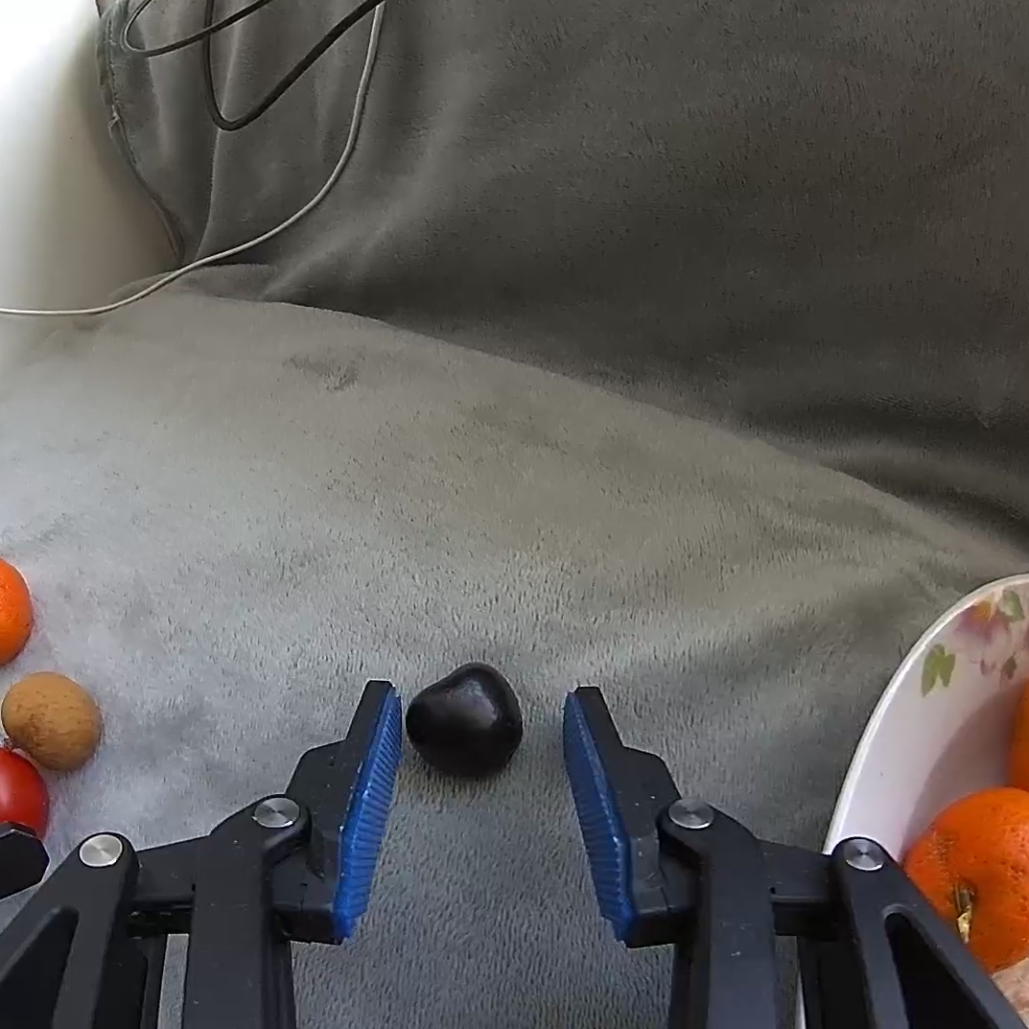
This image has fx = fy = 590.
Operator: Which way across the photo must the floral plate at pixel x=938, y=732 be dragged so that it reaches the small dark fruit at pixel x=463, y=718? Choose right or left.
1: right 2: left
Robot: 2: left
Operator: width of the small dark fruit at pixel x=463, y=718 more than 0.4 inches?
1: Yes 2: No
Robot: 1: Yes
